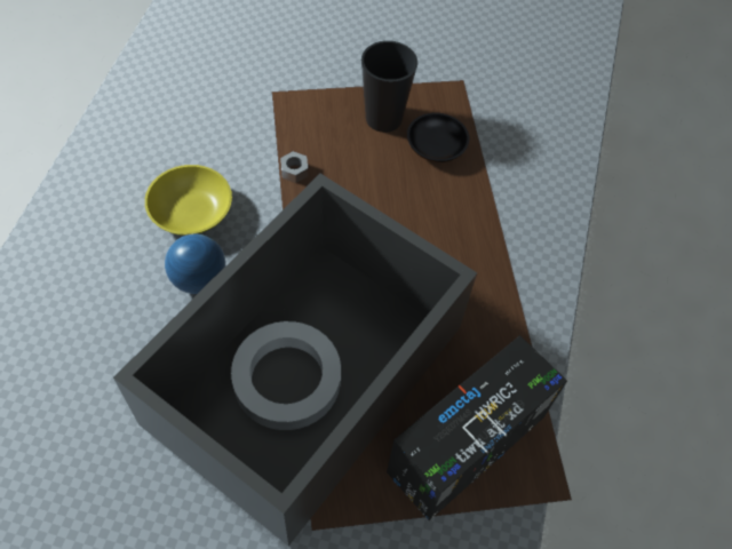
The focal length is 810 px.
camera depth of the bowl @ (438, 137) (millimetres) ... 1044
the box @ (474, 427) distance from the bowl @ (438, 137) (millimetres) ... 438
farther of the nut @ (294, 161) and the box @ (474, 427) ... nut
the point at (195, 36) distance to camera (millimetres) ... 1124
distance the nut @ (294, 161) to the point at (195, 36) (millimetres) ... 269
